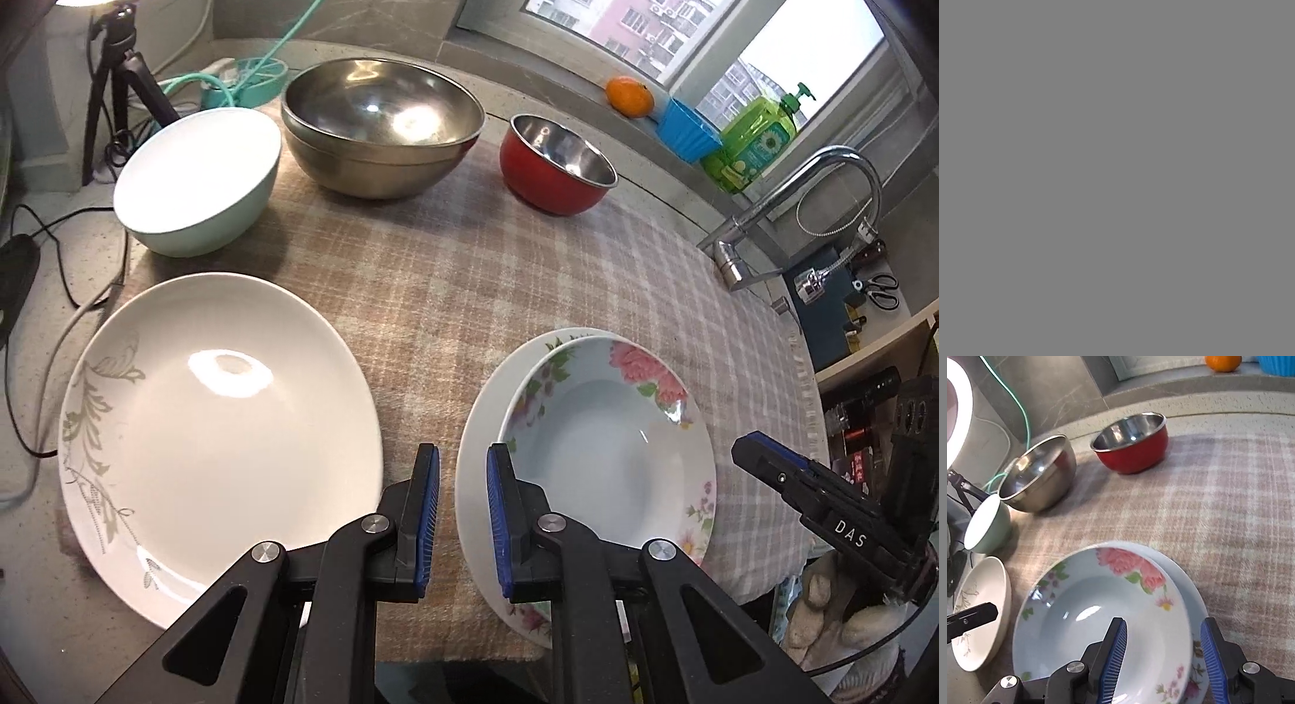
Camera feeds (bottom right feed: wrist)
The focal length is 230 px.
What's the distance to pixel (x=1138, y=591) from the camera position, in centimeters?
The camera is 18.6 centimeters from pixel (x=1138, y=591).
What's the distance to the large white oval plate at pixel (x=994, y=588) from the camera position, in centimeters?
The camera is 32.8 centimeters from the large white oval plate at pixel (x=994, y=588).
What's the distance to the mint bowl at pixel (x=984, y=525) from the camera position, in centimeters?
The camera is 34.1 centimeters from the mint bowl at pixel (x=984, y=525).
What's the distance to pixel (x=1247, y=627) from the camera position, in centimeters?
The camera is 15.1 centimeters from pixel (x=1247, y=627).
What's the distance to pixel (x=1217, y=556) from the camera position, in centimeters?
The camera is 19.7 centimeters from pixel (x=1217, y=556).
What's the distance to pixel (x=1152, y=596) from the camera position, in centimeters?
The camera is 17.3 centimeters from pixel (x=1152, y=596).
